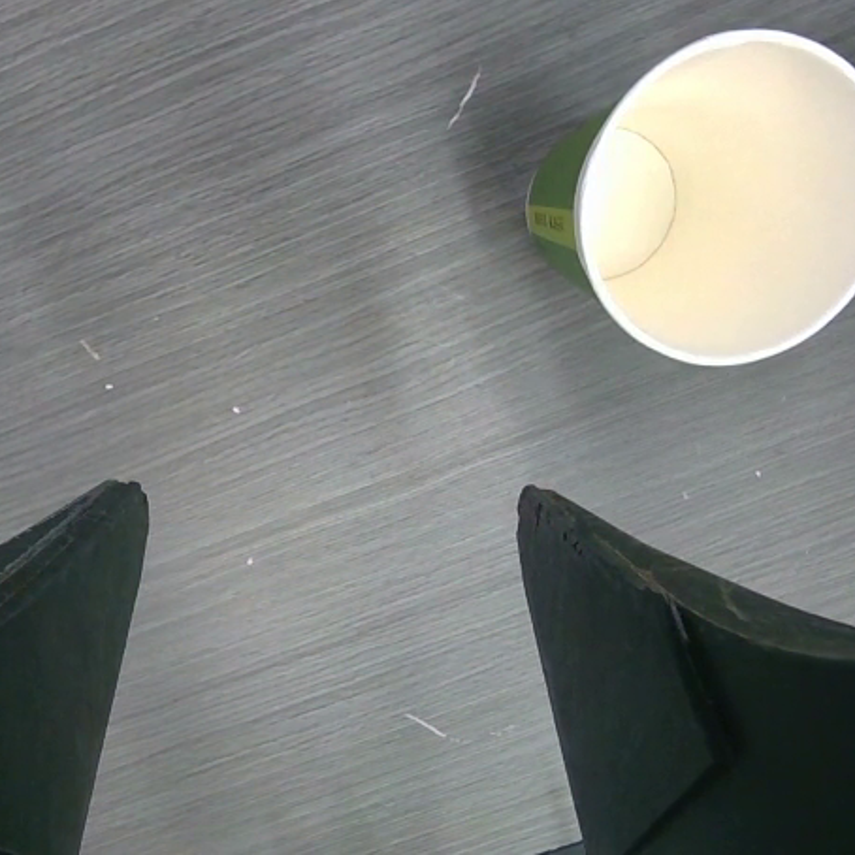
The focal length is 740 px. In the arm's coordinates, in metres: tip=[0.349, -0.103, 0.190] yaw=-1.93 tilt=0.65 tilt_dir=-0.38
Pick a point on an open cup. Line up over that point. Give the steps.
Open cup: pixel (741, 196)
Where the gripper would land: (328, 358)
Gap right in the image ≈ 0.145 m
Gap up in the image ≈ 0.066 m
Image right, in the arm's axes = (cos(yaw), sin(yaw)) = (cos(-1.93), sin(-1.93)) = (-0.352, -0.936)
Image up, in the arm's axes = (-sin(yaw), cos(yaw)) = (0.936, -0.352)
Move = gap right · image right + gap up · image up = 0.145 · (-0.352, -0.936) + 0.066 · (0.936, -0.352) = (0.011, -0.159) m
Target = tip + move = (0.349, -0.103) + (0.011, -0.159) = (0.360, -0.262) m
Distance to move = √(0.011² + (-0.159)²) = 0.159 m
Already lined up (within 0.02 m)? 0.159 ≥ 0.02, so no
